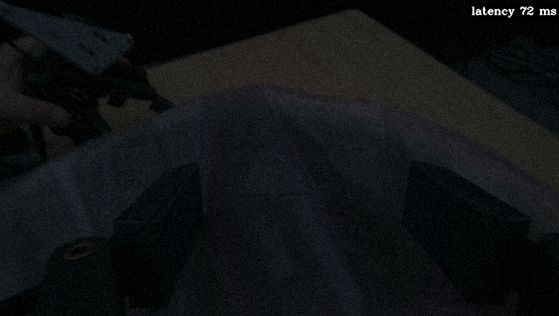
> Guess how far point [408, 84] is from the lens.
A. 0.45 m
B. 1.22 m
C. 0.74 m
A
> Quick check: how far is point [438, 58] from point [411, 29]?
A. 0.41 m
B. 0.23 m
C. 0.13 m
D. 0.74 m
B
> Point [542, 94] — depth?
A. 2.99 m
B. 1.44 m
B
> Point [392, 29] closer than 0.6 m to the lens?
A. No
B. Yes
A
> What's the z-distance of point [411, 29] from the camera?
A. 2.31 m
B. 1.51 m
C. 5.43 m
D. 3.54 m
B
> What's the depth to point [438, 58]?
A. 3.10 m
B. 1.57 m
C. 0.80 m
B
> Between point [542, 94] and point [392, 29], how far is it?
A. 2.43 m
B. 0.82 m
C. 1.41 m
B
